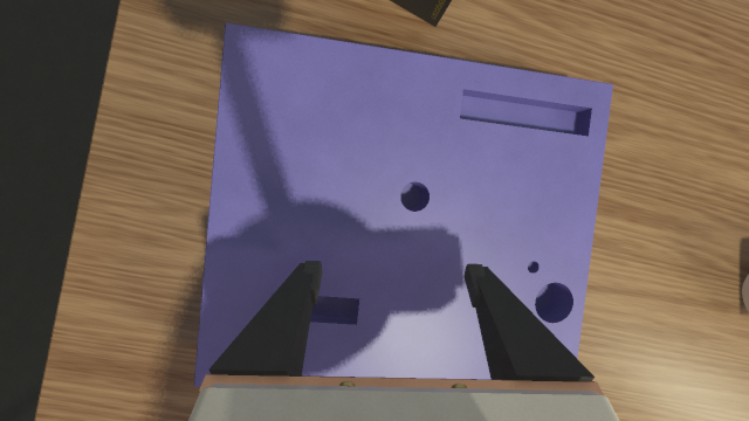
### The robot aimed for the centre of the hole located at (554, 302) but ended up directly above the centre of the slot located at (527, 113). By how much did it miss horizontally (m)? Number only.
0.11

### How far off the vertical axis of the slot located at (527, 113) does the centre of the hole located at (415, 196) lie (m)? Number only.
0.08

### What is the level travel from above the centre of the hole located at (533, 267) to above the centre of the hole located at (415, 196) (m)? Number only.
0.08

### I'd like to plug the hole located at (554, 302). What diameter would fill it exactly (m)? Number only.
0.02

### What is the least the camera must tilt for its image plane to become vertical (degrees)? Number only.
83

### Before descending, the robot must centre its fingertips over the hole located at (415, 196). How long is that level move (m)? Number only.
0.04

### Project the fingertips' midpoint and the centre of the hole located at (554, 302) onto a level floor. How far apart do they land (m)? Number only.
0.10

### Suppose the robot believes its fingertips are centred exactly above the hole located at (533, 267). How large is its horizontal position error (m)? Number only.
0.08

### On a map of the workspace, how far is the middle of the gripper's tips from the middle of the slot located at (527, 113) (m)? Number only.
0.11

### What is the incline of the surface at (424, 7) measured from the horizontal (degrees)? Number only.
90

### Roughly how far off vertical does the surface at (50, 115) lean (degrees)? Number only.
0

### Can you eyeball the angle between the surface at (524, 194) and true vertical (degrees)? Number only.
90

